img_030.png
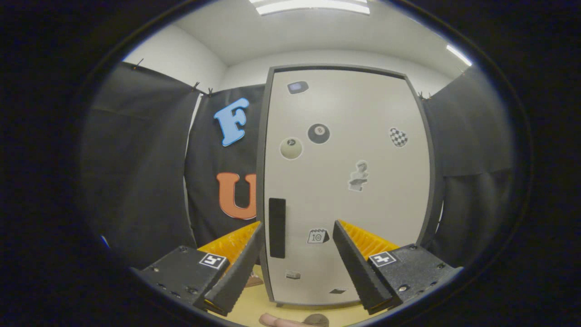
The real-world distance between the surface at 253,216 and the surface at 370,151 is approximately 74.7cm.
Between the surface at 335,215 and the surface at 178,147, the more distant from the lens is the surface at 178,147.
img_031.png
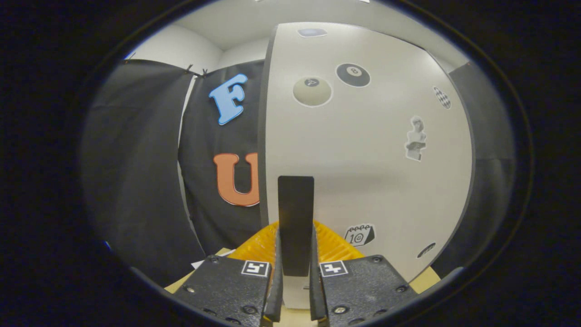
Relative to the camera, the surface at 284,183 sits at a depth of 12.5cm.
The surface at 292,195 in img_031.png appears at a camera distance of 12.5cm.
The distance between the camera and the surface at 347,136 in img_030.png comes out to 25.6cm.
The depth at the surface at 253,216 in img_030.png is 78.9cm.
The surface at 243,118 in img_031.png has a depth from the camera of 72.9cm.
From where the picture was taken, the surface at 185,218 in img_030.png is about 78.8cm away.
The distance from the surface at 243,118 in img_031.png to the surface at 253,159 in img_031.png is 26.9cm.
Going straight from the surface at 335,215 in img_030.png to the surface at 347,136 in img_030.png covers 16.6cm.
